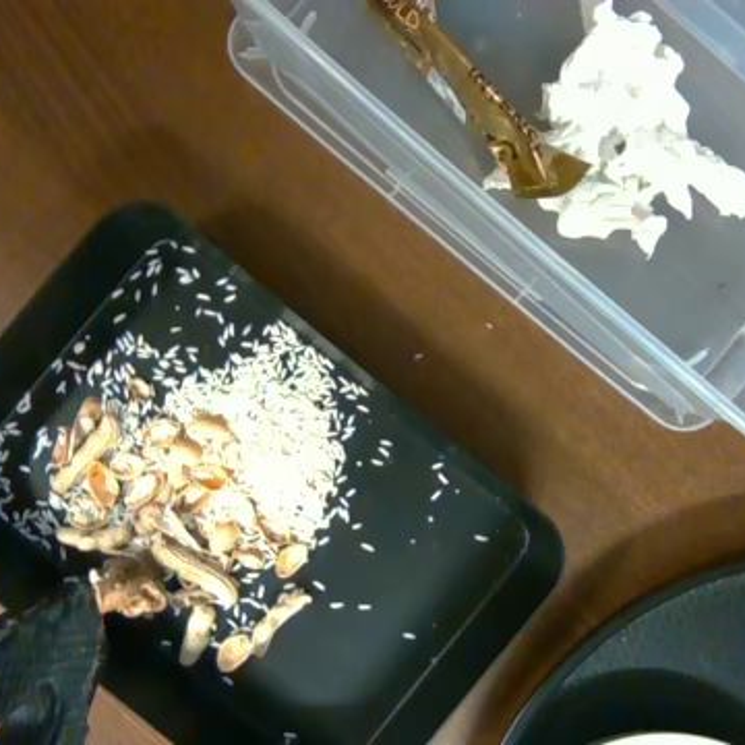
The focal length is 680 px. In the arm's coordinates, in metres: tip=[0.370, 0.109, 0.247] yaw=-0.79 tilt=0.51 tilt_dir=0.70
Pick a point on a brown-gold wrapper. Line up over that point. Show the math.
Brown-gold wrapper: pixel (545, 172)
Going straight down, the gripper lands at: (409, 468)
Offset right in the image ≈ 0.061 m
Offset up in the image ≈ 0.141 m
Image right, in the arm's axes = (cos(yaw), sin(yaw)) = (cos(-0.79), sin(-0.79)) = (0.704, -0.710)
Image up, in the arm's axes = (-sin(yaw), cos(yaw)) = (0.710, 0.704)
Move = offset right × image right + offset up × image up = 0.061 × (0.704, -0.710) + 0.141 × (0.710, 0.704) = (0.143, 0.056) m
Goal = tip + move = (0.370, 0.109) + (0.143, 0.056) = (0.513, 0.165) m
Length of the move = √(0.143² + 0.056²) = 0.154 m
Lined up before the move (within 0.02 m)? 0.154 ≥ 0.02, so no
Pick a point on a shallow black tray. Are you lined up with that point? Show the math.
Shallow black tray: pixel (352, 683)
Going straight down, the gripper lands at: (409, 468)
Offset right in the image ≈ -0.028 m
Offset up in the image ≈ -0.110 m
Image right, in the arm's axes = (cos(yaw), sin(yaw)) = (cos(-0.79), sin(-0.79)) = (0.704, -0.710)
Image up, in the arm's axes = (-sin(yaw), cos(yaw)) = (0.710, 0.704)
Move = offset right × image right + offset up × image up = -0.028 × (0.704, -0.710) + (-0.110) × (0.710, 0.704) = (-0.098, -0.058) m
Goal = tip + move = (0.370, 0.109) + (-0.098, -0.058) = (0.272, 0.051) m
Length of the move = √((-0.098)² + (-0.058)²) = 0.114 m
Lined up (within 0.02 m)? 0.114 ≥ 0.02, so no
